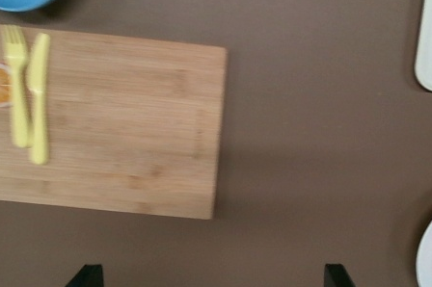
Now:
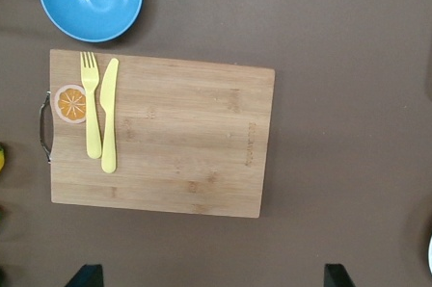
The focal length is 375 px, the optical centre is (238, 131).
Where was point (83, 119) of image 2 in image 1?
[10, 103]
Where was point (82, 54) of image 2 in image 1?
[6, 28]
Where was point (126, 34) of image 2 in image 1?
[56, 5]
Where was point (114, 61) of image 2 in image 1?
[42, 36]
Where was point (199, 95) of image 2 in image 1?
[140, 77]
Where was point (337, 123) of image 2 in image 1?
[300, 111]
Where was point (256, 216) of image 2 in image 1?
[209, 217]
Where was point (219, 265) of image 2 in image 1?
[168, 272]
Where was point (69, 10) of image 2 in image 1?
out of view
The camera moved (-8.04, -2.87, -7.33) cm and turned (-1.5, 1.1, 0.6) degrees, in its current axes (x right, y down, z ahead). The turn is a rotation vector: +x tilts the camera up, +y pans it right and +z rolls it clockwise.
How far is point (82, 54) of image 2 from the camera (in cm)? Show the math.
In image 1: (6, 28)
Lens distortion: small
Corrected for the turn = (6, 28) rotated by (1.5, -1.1, -0.6) degrees = (-7, 19)
Disparity in x = -7 − 82 = -89 px
Pixels from centre = -7 − 238 = -245 px
Depth = (focal length × move right − pixels from centre × move ahead) / disparity = (375 × (-8.04) − (-245) × (-7.33)) / (-89) = (-3015 − 1795.85) / (-89) = -4810.85 / (-89) = 54.1 cm
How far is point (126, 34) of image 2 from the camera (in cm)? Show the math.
In image 1: (56, 5)
Lens distortion: small
Corrected for the turn = (56, 5) rotated by (1.5, -1.1, -0.6) degrees = (44, -5)
Disparity in x = 44 − 126 = -82 px
Pixels from centre = 44 − 238 = -194 px
Depth = (focal length × move right − pixels from centre × move ahead) / disparity = (375 × (-8.04) − (-194) × (-7.33)) / (-82) = (-3015 − 1422.02) / (-82) = -4437.02 / (-82) = 54.1 cm
